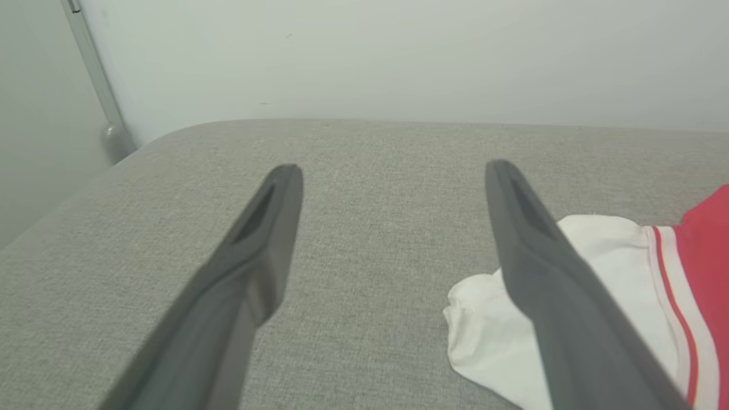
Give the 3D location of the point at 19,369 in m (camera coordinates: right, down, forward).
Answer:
(-0.190, 0.090, 0.280)

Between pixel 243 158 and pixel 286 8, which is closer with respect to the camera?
pixel 243 158

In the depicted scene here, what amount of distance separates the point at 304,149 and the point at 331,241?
0.502 ft

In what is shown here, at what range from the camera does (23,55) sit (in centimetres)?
66.6

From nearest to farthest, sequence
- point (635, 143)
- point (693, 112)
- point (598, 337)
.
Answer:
point (598, 337), point (635, 143), point (693, 112)

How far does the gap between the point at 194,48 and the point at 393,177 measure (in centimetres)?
50.4

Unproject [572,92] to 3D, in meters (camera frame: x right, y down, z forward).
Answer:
(0.290, -0.156, 0.605)

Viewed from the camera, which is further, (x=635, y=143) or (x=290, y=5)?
(x=290, y=5)

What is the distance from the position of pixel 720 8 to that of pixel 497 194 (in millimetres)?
620

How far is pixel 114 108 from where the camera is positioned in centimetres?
83.7

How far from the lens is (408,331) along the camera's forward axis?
0.849ft

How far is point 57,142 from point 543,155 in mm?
723

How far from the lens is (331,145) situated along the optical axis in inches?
17.87

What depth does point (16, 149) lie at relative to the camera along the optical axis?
0.680 m

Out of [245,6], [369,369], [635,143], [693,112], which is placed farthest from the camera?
[245,6]

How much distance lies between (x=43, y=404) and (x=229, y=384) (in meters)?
0.246

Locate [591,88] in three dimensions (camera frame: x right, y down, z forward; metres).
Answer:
(0.313, -0.159, 0.595)

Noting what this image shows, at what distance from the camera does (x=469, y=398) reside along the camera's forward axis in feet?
0.739

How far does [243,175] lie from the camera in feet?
1.386

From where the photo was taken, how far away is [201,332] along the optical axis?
7.2 centimetres

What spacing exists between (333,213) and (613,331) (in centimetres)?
29.6

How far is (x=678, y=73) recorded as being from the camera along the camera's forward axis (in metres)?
0.550

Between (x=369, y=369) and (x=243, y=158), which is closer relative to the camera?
(x=369, y=369)
